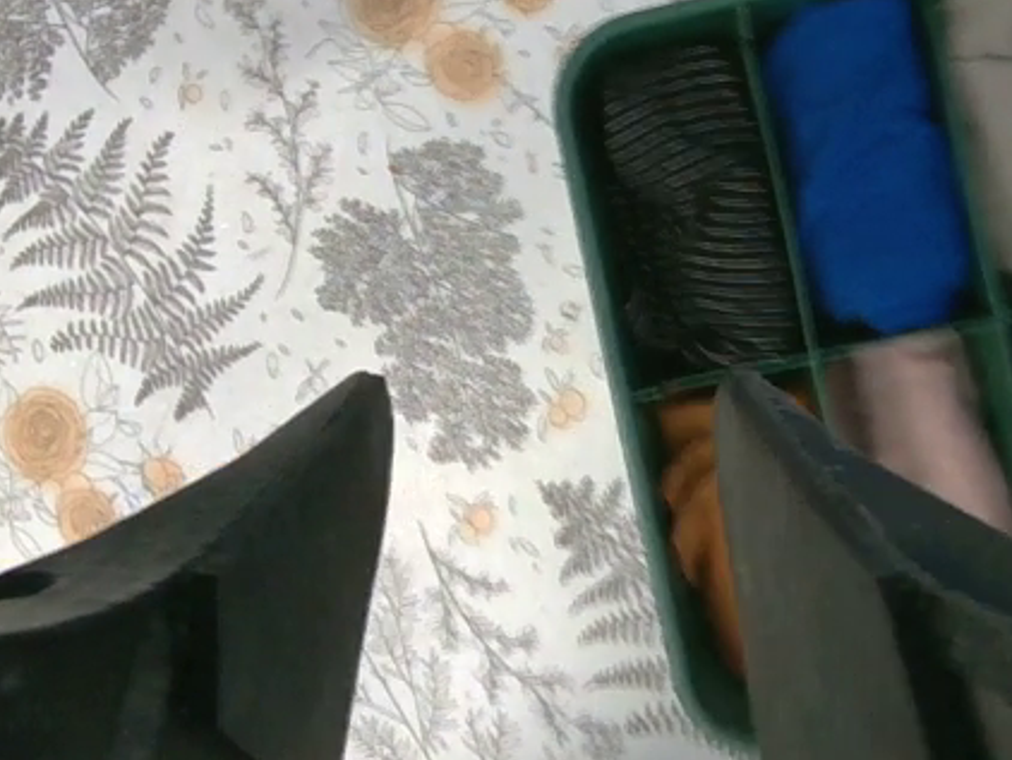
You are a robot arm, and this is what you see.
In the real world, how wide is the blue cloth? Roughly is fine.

About 52 mm

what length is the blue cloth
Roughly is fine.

About 107 mm

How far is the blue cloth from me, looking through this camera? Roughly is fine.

About 333 mm

